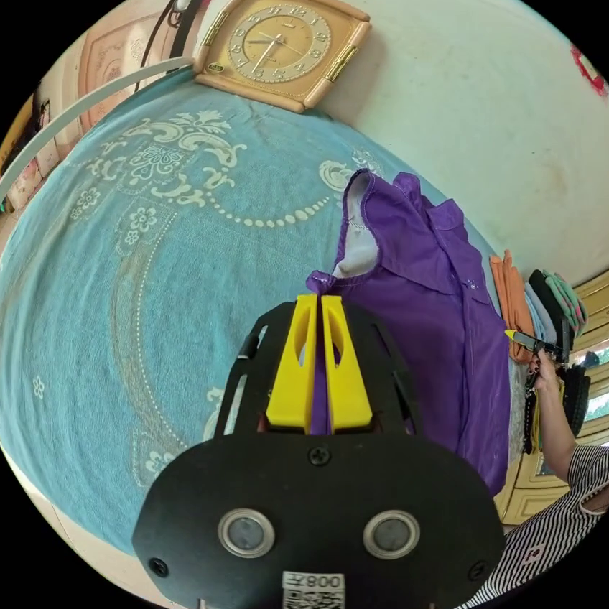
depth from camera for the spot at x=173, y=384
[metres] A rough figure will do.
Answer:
0.16 m, roughly.
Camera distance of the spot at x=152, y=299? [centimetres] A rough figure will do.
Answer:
I'd estimate 17 cm.
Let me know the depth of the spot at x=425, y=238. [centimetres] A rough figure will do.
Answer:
Looks like 37 cm.
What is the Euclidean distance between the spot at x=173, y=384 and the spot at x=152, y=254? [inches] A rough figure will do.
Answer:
Around 6 in.
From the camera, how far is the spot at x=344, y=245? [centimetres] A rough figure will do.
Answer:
Around 28 cm.
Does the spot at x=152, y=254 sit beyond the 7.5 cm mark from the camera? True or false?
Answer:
True
